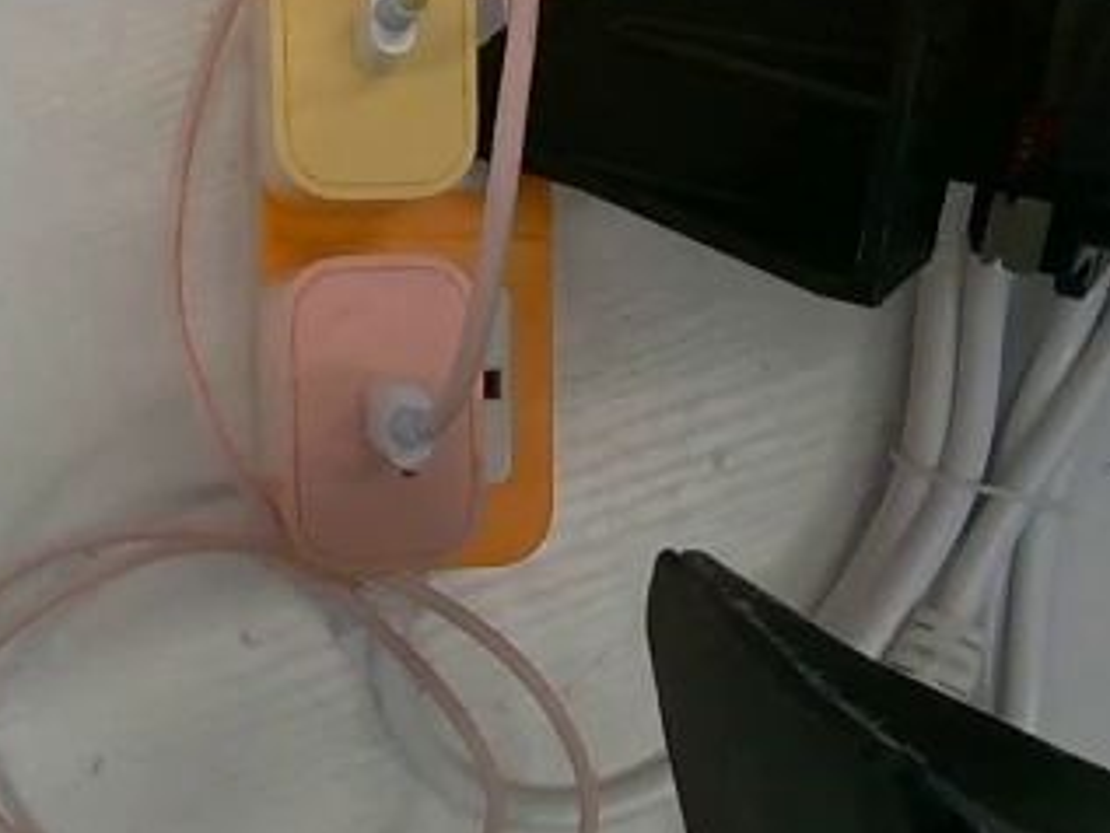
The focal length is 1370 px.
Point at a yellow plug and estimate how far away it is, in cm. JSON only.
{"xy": [376, 113], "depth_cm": 17.9}
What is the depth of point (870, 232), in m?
0.162
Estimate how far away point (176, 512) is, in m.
0.251
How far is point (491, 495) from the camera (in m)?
0.226
